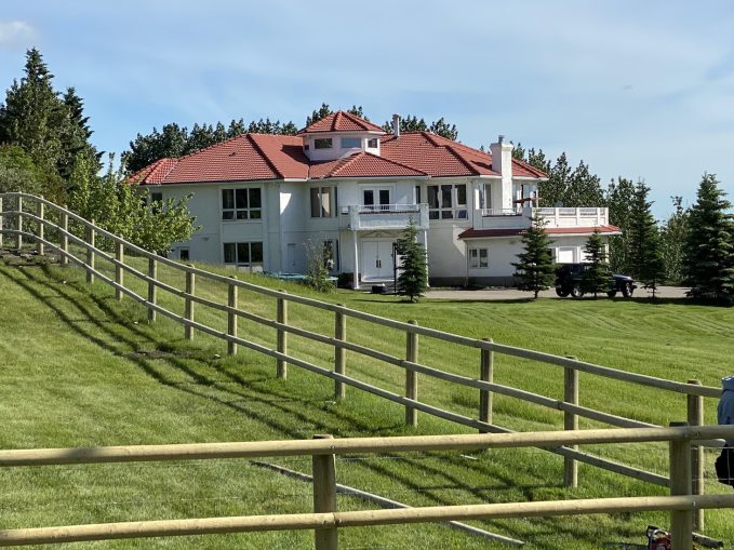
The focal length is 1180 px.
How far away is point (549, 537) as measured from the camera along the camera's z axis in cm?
904

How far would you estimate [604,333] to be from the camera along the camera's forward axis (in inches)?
1381

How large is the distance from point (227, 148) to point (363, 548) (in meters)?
56.4

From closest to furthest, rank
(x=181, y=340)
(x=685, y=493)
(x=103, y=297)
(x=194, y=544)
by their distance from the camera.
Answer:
(x=685, y=493) → (x=194, y=544) → (x=181, y=340) → (x=103, y=297)

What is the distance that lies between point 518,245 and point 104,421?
4763 centimetres

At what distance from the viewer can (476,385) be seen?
12095 millimetres

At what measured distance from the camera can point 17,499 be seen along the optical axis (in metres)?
9.75

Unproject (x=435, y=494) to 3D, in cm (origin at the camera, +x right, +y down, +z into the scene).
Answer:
(61, 197, 1050)

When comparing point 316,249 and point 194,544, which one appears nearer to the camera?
point 194,544

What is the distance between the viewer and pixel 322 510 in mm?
5905

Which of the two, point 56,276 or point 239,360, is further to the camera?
point 56,276

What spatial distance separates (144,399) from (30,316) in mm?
6312

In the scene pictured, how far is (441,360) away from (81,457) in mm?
15008

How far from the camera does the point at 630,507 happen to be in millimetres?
6052

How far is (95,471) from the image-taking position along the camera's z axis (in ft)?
35.7

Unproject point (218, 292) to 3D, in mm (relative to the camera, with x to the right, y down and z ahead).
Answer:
(-3263, 385, 26122)

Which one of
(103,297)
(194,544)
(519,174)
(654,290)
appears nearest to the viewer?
(194,544)

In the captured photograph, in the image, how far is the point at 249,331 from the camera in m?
21.0

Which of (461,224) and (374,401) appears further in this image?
(461,224)

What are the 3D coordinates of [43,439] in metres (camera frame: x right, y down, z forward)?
(-3.33, 1.70, 12.24)

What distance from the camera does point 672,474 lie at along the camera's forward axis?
6.34 metres

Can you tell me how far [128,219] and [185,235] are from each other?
409 cm

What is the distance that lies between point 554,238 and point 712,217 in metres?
10.7
